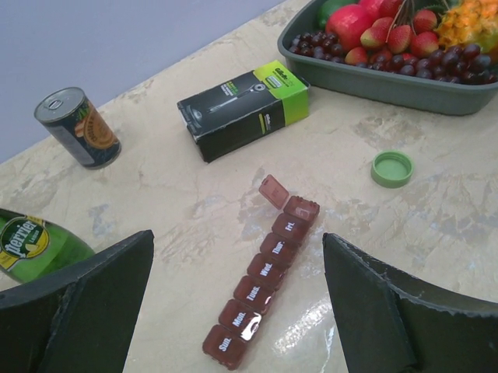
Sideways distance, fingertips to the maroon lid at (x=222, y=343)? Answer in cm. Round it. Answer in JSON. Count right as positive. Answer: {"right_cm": -2}
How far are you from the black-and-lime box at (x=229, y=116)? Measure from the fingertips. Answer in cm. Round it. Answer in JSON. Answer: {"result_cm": 32}
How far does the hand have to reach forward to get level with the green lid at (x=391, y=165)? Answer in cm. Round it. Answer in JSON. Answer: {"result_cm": 21}
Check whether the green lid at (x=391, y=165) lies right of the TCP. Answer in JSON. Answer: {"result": true}
